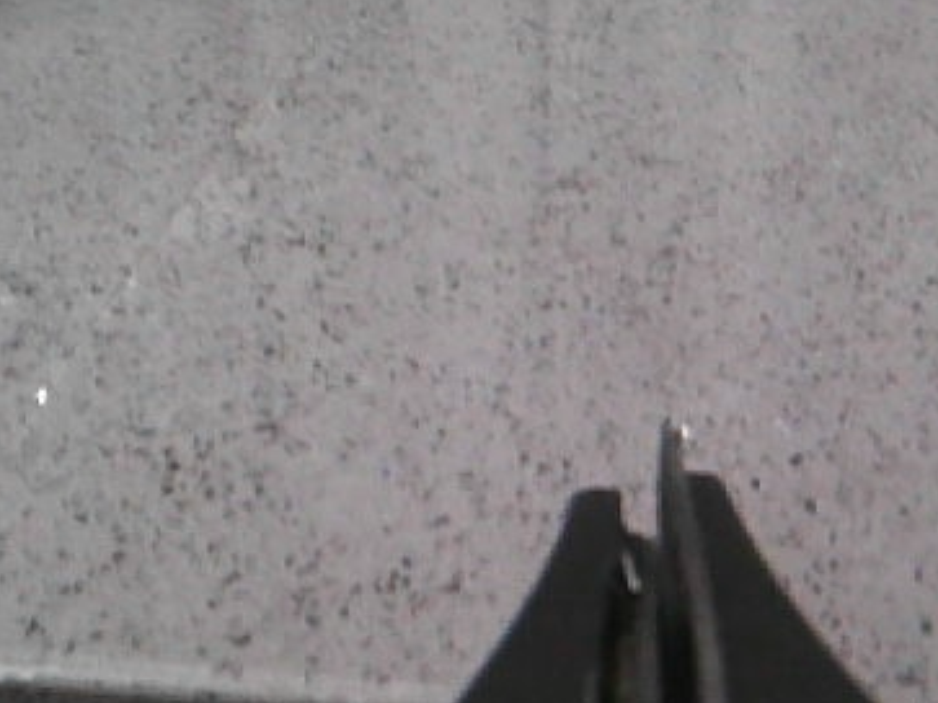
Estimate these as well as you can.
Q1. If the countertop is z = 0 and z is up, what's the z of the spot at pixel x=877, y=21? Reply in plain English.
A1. It's 0.0 cm up.

